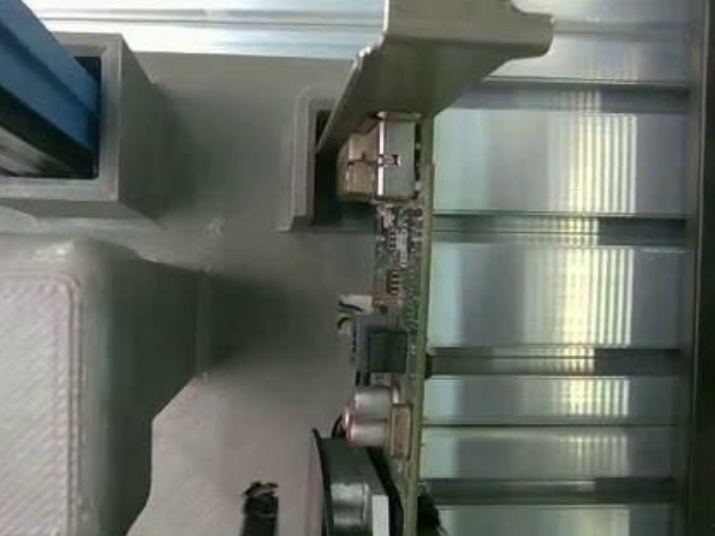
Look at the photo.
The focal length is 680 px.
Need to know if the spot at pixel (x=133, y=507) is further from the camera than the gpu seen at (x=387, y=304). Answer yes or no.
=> No
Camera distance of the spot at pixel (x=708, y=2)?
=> About 19.7cm
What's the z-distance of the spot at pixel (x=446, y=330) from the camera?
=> About 20.5cm
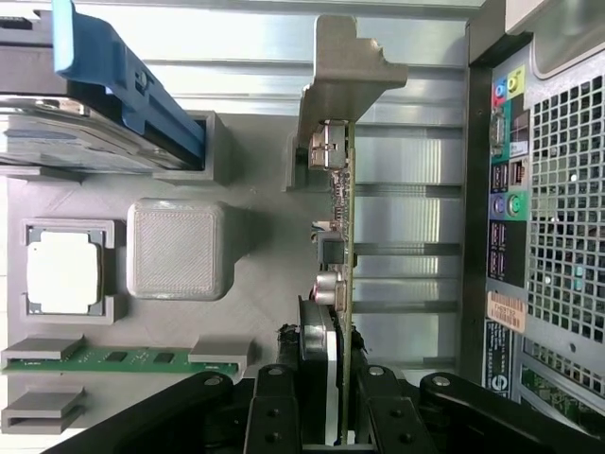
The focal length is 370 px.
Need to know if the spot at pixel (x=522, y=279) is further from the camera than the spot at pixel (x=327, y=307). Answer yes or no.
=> Yes
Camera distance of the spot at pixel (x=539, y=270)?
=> About 18.8cm
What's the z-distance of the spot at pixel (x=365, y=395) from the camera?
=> About 9.4cm
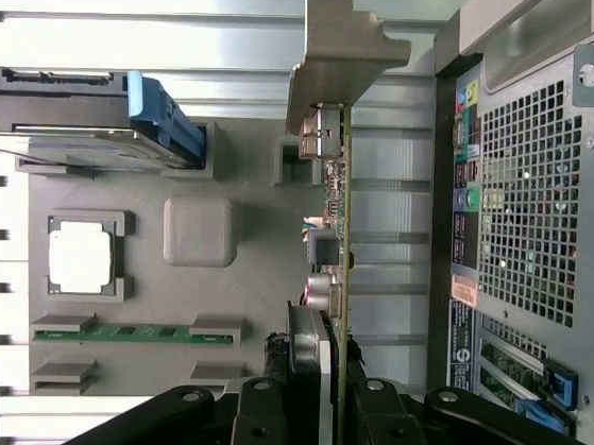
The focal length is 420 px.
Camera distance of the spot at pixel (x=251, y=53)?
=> About 31.1cm
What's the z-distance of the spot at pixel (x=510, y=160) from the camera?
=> About 23.1cm
